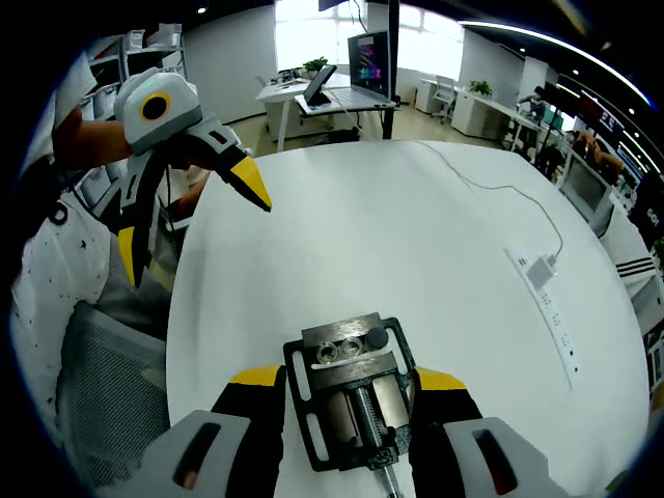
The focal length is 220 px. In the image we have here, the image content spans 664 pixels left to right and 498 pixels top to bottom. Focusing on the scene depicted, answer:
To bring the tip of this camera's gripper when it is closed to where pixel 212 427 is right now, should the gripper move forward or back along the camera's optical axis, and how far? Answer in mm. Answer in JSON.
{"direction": "back", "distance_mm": 79}

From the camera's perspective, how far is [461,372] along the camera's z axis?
21.1 centimetres

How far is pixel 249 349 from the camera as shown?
0.23m

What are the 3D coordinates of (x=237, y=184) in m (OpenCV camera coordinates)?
(-0.085, -0.064, 0.156)

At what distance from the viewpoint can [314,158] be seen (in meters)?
0.50

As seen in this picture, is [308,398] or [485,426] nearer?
[485,426]

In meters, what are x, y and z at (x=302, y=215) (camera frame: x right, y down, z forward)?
(-0.068, -0.083, 0.368)

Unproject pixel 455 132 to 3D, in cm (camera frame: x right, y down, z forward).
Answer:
(188.2, -217.4, 281.3)

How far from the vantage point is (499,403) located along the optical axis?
0.589 feet

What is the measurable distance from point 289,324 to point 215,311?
10.9 centimetres

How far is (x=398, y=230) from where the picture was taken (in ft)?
1.13

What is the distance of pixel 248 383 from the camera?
0.264 feet

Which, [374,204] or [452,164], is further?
[452,164]

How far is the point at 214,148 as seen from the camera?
0.14 metres

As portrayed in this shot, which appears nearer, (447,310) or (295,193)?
(447,310)

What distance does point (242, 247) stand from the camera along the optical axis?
0.33m

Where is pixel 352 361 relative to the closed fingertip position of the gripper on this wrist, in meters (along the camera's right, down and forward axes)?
(0.005, 0.026, 0.058)

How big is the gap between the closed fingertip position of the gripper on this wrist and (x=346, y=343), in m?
0.07

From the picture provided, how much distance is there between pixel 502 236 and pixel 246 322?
18.17 inches

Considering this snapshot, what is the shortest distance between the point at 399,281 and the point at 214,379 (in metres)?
0.27

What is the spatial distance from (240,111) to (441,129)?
3.60m

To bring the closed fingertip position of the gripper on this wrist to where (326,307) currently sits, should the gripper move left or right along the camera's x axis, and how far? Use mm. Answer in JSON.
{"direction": "left", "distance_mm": 23}

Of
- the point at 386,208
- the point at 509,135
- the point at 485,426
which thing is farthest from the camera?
the point at 509,135

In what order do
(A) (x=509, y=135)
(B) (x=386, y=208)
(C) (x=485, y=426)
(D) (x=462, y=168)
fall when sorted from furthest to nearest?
(A) (x=509, y=135) → (D) (x=462, y=168) → (B) (x=386, y=208) → (C) (x=485, y=426)

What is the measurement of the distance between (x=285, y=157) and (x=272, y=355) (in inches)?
18.75

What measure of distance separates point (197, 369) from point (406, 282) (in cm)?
29.8

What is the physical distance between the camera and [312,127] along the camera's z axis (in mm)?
2481
